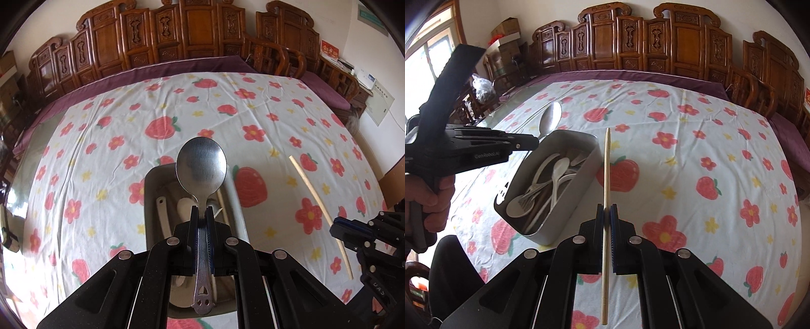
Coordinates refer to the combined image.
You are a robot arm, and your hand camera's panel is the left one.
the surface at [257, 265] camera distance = 6 centimetres
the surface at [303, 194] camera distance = 25 centimetres
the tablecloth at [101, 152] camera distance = 31 centimetres
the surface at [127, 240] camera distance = 21 centimetres
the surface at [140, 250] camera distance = 21 centimetres
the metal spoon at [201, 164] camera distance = 13 centimetres
